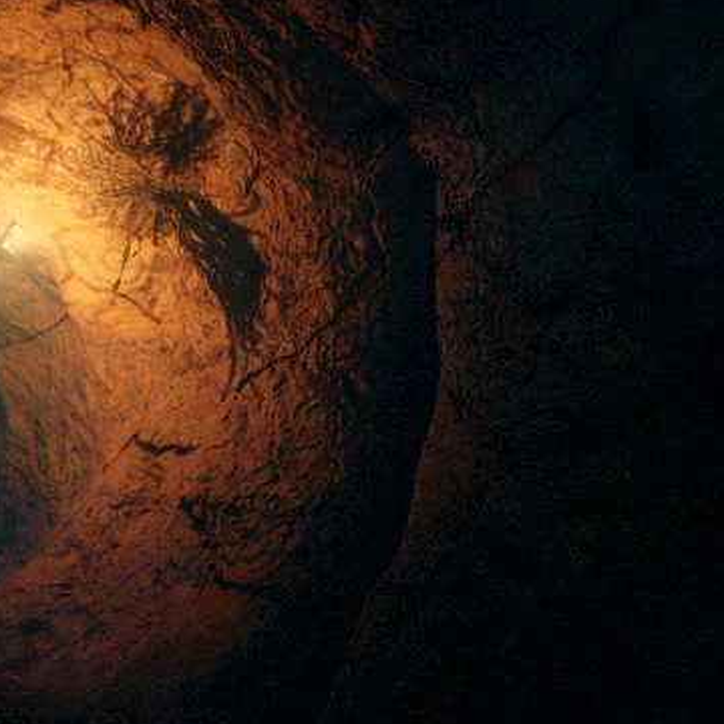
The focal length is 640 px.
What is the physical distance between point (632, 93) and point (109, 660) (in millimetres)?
5265

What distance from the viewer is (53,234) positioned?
7220 mm

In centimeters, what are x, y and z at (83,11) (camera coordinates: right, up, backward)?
(-212, 262, -494)

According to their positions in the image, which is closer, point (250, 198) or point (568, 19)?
point (568, 19)

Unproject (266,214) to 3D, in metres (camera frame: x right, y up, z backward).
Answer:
(-0.91, 1.33, -6.02)

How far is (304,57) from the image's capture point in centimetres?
464

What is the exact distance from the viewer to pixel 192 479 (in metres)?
5.32

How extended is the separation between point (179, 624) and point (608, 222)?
3864 millimetres

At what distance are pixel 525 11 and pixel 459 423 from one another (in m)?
2.49

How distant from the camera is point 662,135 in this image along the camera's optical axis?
13.6 ft

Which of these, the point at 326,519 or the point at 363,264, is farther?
the point at 363,264

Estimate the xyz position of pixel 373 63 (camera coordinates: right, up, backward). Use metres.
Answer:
(0.04, 1.96, -4.59)

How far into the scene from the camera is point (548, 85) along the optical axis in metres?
4.44

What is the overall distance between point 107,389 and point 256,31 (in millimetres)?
4498

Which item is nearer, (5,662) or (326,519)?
(326,519)

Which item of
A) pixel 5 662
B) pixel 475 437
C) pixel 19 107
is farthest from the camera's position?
pixel 19 107

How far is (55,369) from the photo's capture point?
831cm

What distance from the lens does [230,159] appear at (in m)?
5.97

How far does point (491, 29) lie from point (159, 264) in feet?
14.0

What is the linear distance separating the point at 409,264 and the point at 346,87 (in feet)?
4.44

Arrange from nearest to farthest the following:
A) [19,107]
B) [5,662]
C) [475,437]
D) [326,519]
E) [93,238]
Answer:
[475,437] → [326,519] → [5,662] → [19,107] → [93,238]

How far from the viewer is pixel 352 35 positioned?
443 centimetres

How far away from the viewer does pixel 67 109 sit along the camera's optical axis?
6165mm
